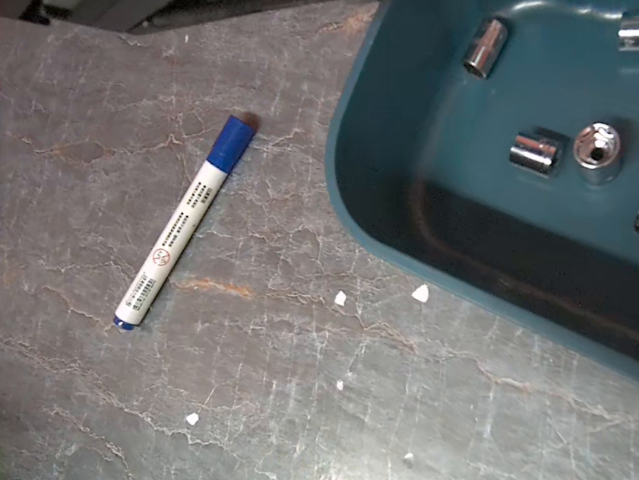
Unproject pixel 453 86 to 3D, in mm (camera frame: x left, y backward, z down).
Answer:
(-74, -277, -78)

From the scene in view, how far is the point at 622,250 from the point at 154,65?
36.1cm

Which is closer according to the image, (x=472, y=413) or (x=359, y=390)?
(x=472, y=413)

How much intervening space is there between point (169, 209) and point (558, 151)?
0.859ft

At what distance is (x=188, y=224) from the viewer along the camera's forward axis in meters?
0.36

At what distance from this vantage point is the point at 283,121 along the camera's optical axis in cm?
34.6

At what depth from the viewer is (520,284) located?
229mm

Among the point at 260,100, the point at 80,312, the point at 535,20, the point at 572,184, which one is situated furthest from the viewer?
the point at 80,312

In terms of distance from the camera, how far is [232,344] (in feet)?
1.06

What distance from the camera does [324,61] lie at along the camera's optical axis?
339 mm

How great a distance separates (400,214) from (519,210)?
0.203 ft

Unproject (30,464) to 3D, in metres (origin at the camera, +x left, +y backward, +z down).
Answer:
(0.189, -0.397, 0.145)

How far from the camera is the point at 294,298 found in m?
0.31

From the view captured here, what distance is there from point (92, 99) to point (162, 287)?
180 millimetres

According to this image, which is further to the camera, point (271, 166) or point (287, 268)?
point (271, 166)

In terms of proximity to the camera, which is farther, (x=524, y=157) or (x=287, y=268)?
(x=287, y=268)

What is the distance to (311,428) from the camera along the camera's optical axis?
0.28m

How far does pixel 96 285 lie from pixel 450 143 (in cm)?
27.1

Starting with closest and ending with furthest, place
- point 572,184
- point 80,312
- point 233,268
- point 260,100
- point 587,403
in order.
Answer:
point 587,403 → point 572,184 → point 233,268 → point 260,100 → point 80,312

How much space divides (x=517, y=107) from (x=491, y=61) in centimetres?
2.7

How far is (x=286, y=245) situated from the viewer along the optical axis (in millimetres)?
319

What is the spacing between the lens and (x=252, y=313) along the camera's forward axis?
12.63 inches

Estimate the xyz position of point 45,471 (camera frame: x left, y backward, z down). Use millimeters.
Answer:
(176, -386, 146)
